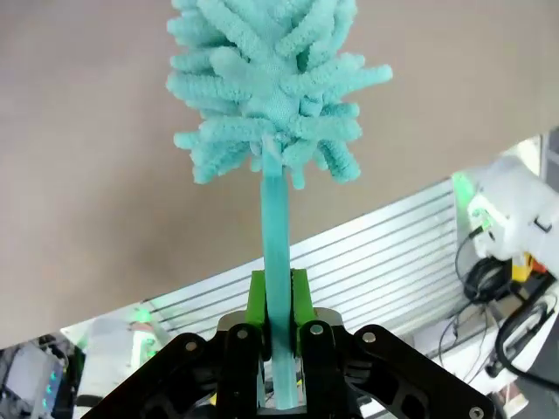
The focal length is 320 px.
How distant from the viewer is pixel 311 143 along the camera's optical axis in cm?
10.5

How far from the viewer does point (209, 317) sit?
1.864 ft

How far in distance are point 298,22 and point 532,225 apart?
0.491 metres

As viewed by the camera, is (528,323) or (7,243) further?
(528,323)

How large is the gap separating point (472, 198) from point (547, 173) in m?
0.236

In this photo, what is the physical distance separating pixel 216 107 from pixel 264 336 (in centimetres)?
8.8

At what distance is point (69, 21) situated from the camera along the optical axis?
18.9cm

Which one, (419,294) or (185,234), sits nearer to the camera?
(185,234)

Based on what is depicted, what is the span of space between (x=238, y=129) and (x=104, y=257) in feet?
0.935

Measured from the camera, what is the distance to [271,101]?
0.096 m

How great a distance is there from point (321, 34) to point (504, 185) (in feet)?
1.687

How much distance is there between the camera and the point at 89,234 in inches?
11.53

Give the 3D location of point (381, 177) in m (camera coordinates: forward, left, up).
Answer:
(0.311, -0.104, 0.037)

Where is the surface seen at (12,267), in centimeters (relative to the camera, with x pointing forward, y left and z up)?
(29.6, 33.9, -6.8)

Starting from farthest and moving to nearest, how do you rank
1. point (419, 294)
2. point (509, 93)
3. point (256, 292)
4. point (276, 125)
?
point (419, 294)
point (509, 93)
point (256, 292)
point (276, 125)

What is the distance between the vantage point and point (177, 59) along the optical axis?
0.096 meters

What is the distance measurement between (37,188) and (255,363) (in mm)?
299

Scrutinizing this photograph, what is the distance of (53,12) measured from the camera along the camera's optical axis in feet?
0.592

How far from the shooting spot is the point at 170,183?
11.07 inches

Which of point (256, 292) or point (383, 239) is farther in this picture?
point (383, 239)

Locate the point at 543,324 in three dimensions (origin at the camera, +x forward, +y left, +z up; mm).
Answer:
(632, -748, -312)

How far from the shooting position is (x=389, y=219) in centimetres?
51.4

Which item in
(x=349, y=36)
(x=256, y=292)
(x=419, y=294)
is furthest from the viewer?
(x=419, y=294)
